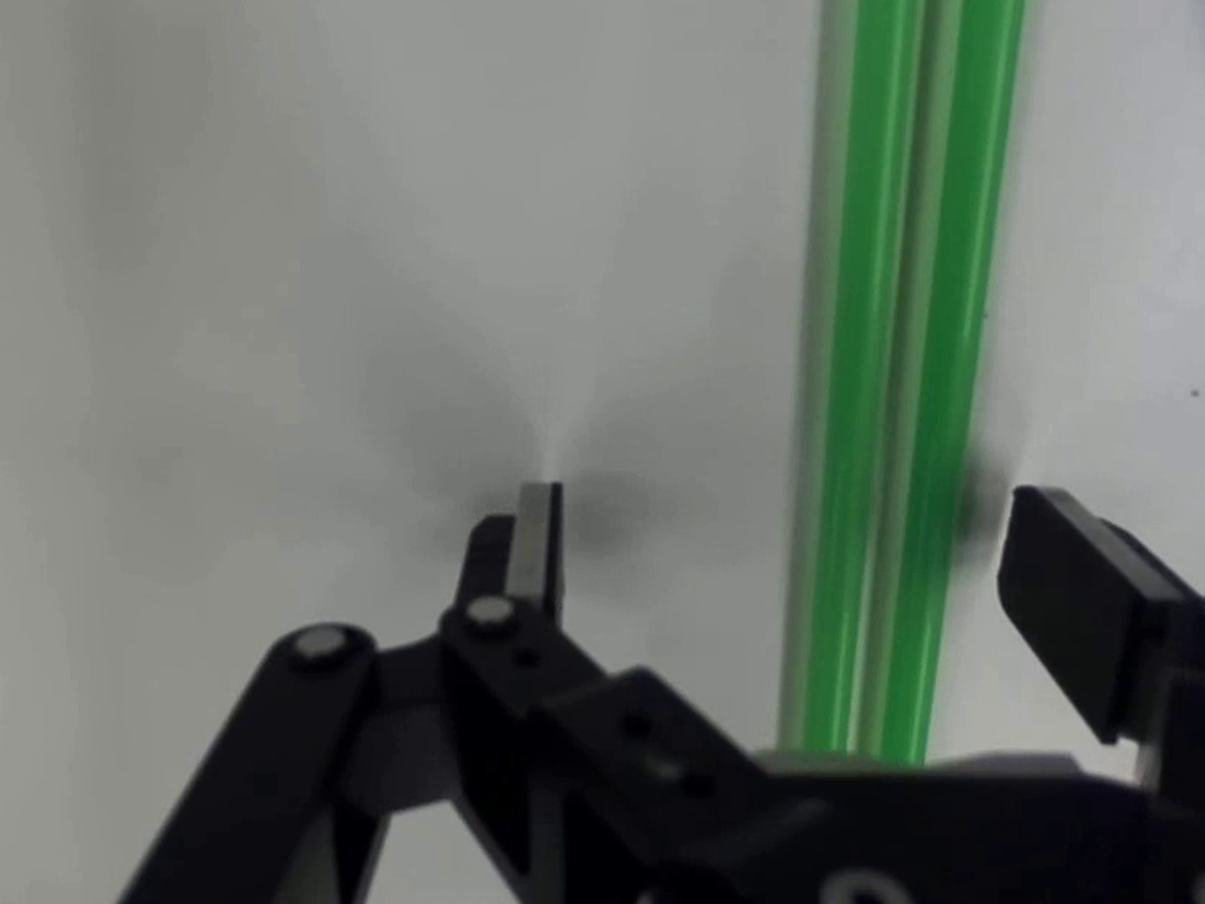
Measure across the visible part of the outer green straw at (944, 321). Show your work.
True span ≈ 1.2 cm
Endpoints: (903, 316), (980, 326)
Span in pixels = √((980 − 903)² + (326 − 316)²) = 78 px
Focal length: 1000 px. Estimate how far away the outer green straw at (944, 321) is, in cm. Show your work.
Depth = focal length × true span ÷ span in pixels = 1000 × 1.2 ÷ 78 = 15.4 cm
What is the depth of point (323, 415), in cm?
15.5
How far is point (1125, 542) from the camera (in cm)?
13.7
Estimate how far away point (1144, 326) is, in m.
0.153
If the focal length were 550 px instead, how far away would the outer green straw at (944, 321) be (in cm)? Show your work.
Depth = focal length × true span ÷ span in pixels = 550 × 1.2 ÷ 78 = 8.5 cm
